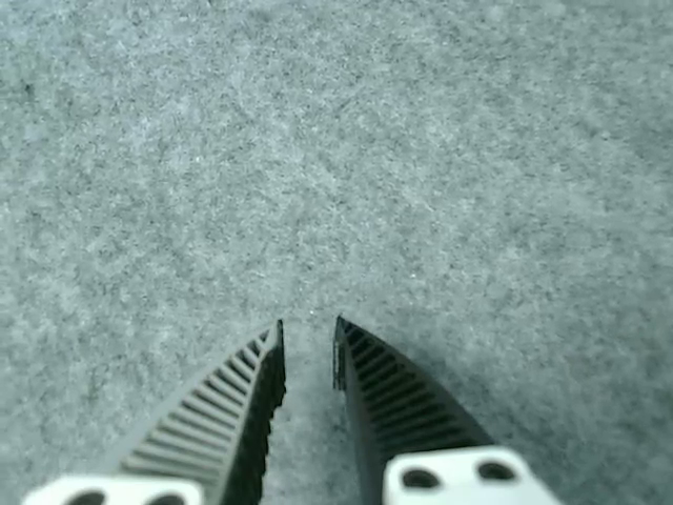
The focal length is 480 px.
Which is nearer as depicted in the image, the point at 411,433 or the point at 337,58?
the point at 411,433

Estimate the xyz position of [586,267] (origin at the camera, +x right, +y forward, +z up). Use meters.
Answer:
(0.091, 0.167, -0.008)

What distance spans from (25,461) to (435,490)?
0.515 feet

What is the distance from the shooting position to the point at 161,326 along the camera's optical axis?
0.17 m

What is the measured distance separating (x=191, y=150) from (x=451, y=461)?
15.2 centimetres

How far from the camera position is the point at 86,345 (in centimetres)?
17.3

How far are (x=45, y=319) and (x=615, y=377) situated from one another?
7.88 inches

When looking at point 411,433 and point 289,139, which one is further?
point 289,139

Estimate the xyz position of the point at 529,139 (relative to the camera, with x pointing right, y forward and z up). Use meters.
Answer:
(0.076, 0.179, 0.040)

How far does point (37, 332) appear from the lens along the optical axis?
17.5 cm

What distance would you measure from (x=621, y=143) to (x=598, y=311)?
6.3 cm

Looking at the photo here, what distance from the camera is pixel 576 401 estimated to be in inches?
6.20

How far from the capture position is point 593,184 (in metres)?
0.17

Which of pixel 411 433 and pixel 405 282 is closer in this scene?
pixel 411 433

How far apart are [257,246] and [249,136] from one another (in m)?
0.04

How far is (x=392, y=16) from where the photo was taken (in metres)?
0.20

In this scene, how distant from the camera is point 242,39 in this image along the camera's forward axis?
19.8cm

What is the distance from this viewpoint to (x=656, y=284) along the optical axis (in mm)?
164

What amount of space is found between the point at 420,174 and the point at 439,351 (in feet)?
0.21

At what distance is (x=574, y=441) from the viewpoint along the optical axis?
0.15 meters

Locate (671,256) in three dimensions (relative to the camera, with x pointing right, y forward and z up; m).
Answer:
(0.120, 0.166, -0.004)
